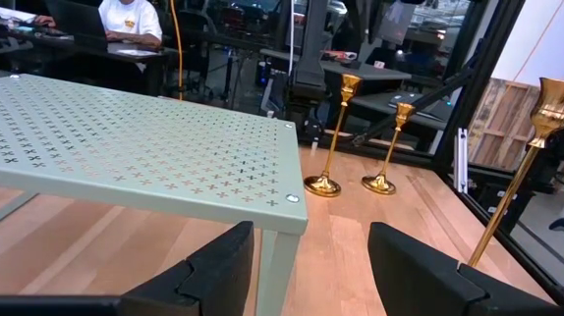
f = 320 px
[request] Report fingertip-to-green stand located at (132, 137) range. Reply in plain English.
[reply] Distance from the fingertips to the green stand located at (132, 137): 20.9 centimetres.
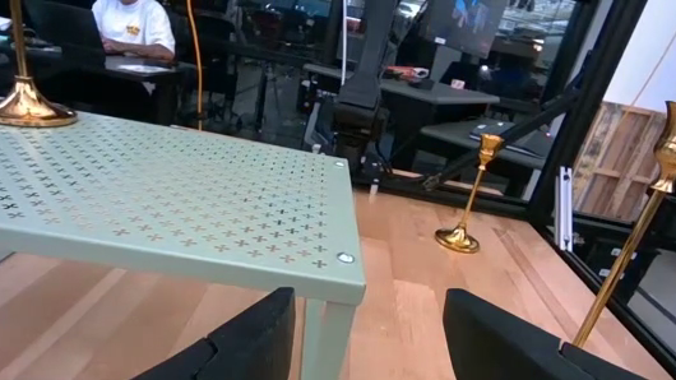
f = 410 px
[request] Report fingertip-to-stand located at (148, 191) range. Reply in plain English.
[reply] Distance from the fingertips to the stand located at (148, 191): 18.9 centimetres.
